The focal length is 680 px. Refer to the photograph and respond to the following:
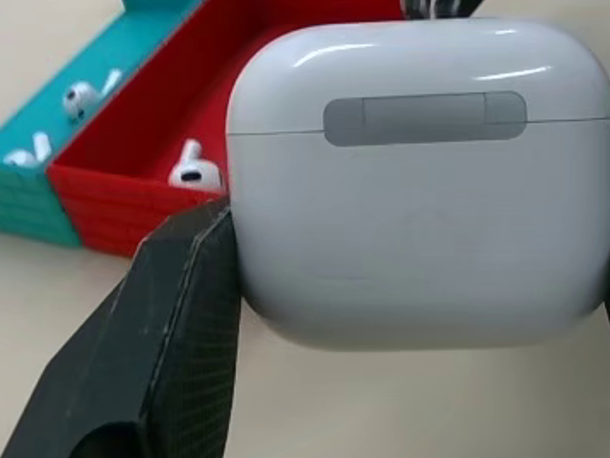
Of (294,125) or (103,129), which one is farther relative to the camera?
(103,129)

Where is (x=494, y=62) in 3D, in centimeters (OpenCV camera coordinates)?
(2.3, -2.1, 8.1)

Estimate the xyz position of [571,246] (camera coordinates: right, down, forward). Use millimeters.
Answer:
(33, 2, 83)

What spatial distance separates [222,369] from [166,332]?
2.2cm

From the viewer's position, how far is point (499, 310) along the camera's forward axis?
0.280 feet

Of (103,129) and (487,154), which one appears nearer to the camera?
(487,154)

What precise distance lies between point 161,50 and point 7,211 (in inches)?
3.21

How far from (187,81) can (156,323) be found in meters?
0.224

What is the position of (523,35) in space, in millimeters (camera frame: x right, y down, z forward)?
(27, -24, 82)

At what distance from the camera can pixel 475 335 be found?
0.088 metres

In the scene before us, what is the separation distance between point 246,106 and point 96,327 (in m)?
0.033

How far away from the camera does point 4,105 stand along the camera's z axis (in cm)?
32.8

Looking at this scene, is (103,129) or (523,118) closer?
(523,118)

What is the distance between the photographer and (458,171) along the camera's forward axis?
0.083 meters

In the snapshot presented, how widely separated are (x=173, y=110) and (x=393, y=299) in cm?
20.3

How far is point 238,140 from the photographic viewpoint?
87 mm

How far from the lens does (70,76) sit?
0.333 metres

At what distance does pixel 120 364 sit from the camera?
0.209ft

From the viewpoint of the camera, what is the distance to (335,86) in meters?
0.083

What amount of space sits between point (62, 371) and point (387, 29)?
0.055 metres

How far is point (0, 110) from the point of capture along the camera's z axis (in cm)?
32.6
